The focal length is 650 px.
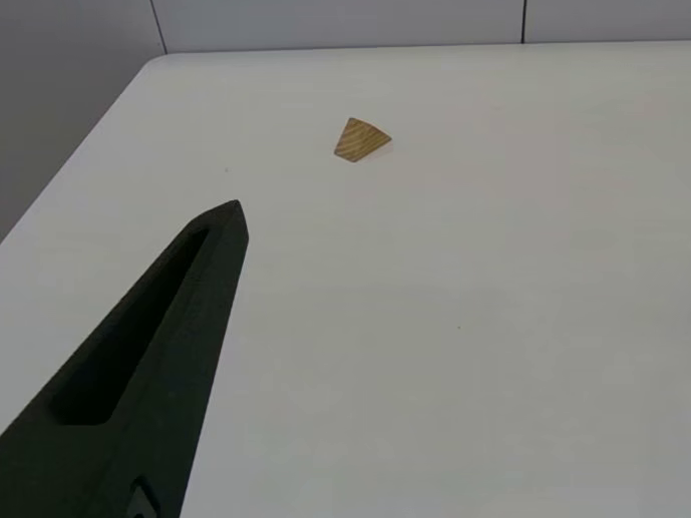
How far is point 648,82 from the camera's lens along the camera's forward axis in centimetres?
59.4

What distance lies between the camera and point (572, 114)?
55.9 cm

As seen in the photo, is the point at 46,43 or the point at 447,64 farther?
the point at 46,43

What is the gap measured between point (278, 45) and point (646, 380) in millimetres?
552

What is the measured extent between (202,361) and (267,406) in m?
0.27

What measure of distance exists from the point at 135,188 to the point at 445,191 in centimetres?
24.3

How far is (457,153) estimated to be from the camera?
0.53 m

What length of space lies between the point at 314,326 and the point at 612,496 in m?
0.19

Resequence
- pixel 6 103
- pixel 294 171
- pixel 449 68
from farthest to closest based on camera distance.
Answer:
pixel 6 103, pixel 449 68, pixel 294 171

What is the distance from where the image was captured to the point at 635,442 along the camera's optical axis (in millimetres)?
308

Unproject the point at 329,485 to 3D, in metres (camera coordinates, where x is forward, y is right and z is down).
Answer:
(0.317, -0.006, 0.109)

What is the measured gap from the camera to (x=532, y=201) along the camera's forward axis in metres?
0.47

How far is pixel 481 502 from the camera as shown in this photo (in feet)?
0.97

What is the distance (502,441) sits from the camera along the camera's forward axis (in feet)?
1.05

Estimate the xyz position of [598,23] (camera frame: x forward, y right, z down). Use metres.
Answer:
(0.664, 0.274, -0.257)

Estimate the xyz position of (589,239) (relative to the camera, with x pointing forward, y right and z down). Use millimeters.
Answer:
(429, 169, -13)

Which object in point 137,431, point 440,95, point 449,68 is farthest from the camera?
point 449,68

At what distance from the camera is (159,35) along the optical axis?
742mm

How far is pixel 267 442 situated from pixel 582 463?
0.518 ft

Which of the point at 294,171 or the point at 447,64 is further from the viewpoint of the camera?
the point at 447,64

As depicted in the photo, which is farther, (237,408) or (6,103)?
(6,103)

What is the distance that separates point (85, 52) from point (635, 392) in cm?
69.3

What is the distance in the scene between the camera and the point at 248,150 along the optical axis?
566 mm
